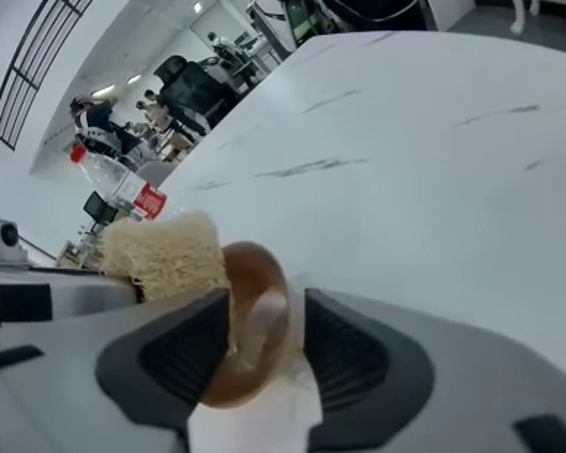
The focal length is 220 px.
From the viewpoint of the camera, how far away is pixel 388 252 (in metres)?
0.152

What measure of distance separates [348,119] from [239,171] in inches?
7.41

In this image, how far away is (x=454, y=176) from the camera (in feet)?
0.455

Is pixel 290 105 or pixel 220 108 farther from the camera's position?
pixel 220 108

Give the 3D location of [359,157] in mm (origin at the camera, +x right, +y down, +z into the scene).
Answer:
(76, -66, 203)

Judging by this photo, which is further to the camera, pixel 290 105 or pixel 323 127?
pixel 290 105

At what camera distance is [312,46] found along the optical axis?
421 mm

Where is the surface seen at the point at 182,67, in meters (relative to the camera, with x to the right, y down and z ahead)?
(-0.857, -1.318, 1.434)

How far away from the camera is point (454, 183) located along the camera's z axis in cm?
13.7

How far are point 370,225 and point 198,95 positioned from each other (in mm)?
1882

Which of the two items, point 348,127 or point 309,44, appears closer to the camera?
point 348,127

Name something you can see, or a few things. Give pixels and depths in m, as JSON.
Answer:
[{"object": "sponge", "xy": [161, 250], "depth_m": 0.104}]

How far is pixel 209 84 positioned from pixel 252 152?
1.753 metres

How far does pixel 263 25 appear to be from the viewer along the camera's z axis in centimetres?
197.6

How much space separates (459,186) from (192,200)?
405 millimetres

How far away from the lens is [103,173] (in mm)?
303

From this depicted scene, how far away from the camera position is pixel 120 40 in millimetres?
2348

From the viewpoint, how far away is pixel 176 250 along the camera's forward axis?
109mm
